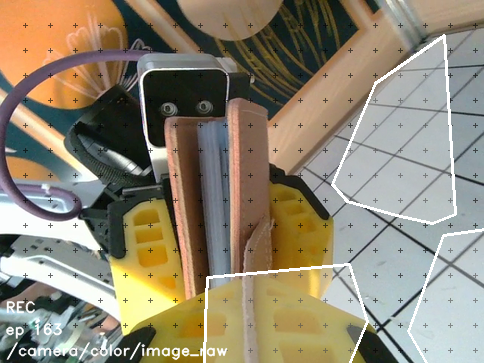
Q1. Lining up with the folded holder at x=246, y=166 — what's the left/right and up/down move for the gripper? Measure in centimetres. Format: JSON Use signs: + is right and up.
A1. {"right_cm": -0.1, "up_cm": 3.6}

